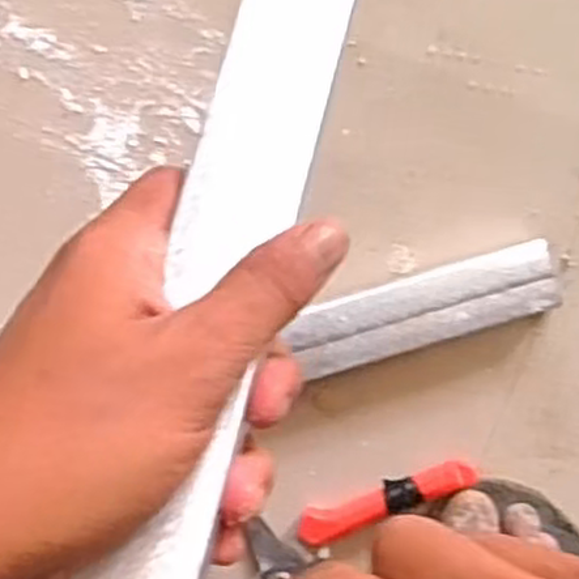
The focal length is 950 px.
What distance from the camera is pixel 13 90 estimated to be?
48.0 centimetres

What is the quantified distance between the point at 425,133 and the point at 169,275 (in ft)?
0.82

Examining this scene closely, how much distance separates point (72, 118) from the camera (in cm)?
48.2

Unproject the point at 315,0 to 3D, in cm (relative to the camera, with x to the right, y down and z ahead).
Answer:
(0.8, -8.9, 29.6)

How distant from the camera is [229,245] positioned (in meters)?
0.27

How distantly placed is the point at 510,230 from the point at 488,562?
30.2 cm

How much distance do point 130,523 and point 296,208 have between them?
0.10 m

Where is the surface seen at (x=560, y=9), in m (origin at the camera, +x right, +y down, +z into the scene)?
(0.133, -0.137, 0.475)

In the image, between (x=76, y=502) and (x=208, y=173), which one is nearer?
(x=76, y=502)

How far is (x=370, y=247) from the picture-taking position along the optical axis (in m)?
0.49

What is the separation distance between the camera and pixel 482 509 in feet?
1.57

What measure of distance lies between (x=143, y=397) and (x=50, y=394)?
0.02 meters

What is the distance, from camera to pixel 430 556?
21.6 centimetres

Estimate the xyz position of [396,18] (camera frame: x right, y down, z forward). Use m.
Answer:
(0.053, -0.133, 0.475)

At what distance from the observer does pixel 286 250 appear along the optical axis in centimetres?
25.7

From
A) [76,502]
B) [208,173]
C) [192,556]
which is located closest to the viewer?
[76,502]

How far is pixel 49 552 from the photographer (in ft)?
0.70

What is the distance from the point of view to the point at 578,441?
19.68 inches

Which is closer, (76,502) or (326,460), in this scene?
(76,502)

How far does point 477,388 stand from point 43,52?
28.0cm

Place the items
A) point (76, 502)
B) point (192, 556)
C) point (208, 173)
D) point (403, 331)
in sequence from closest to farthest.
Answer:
point (76, 502), point (192, 556), point (208, 173), point (403, 331)

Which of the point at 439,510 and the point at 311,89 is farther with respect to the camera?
the point at 439,510

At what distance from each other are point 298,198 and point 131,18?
242 millimetres
